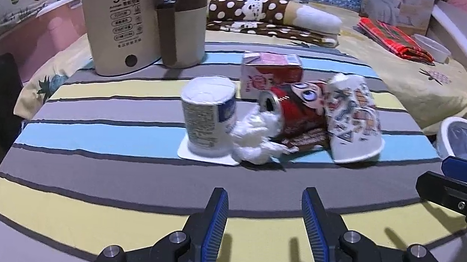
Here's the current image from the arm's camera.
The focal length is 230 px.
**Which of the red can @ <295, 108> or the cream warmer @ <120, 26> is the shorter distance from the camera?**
That would be the red can.

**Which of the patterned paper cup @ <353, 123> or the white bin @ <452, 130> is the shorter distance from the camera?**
That would be the patterned paper cup.

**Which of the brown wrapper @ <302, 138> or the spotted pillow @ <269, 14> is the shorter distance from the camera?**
That would be the brown wrapper.

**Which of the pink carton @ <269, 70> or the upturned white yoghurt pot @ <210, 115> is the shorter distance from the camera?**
That would be the upturned white yoghurt pot.

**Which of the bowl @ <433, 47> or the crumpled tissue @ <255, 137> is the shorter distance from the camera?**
That would be the crumpled tissue.

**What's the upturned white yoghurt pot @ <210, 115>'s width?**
0.044 meters, roughly.

